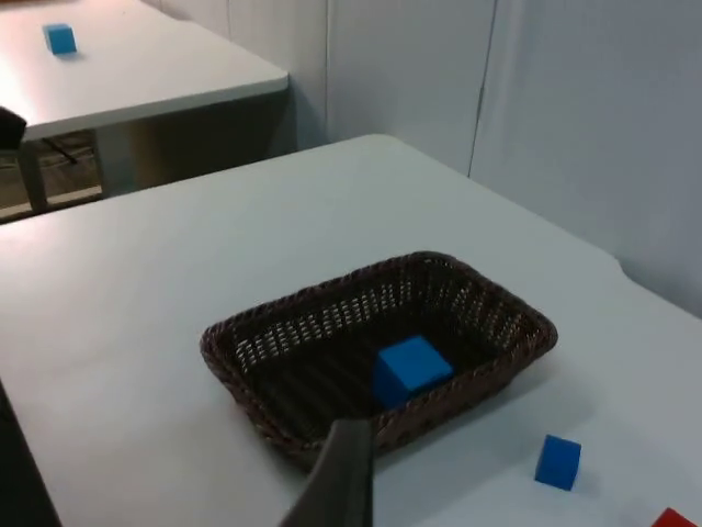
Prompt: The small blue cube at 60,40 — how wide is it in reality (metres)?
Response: 0.06 m

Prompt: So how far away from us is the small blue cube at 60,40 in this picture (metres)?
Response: 1.40 m

